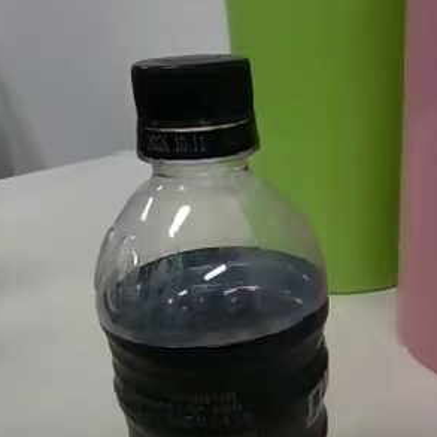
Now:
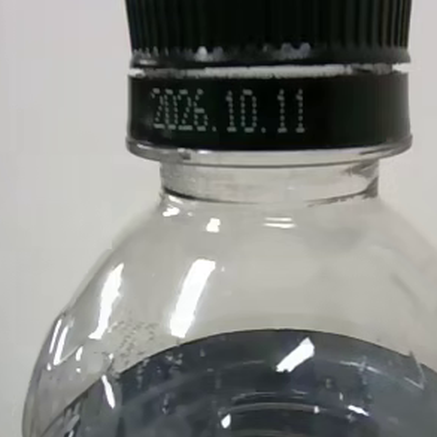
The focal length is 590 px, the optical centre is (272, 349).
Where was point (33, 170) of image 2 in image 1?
out of view
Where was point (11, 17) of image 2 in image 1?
out of view
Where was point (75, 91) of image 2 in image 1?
out of view
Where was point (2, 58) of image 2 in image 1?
out of view
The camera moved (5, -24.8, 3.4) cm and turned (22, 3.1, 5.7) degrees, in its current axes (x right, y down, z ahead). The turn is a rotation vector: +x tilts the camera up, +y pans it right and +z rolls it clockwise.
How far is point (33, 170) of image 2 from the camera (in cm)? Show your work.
Same point in image 1: out of view, so can't triangulate
Depth by eye ~ 69.8 cm
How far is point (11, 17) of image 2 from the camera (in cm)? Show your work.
Same point in image 1: out of view, so can't triangulate
Depth by eye ~ 64.5 cm
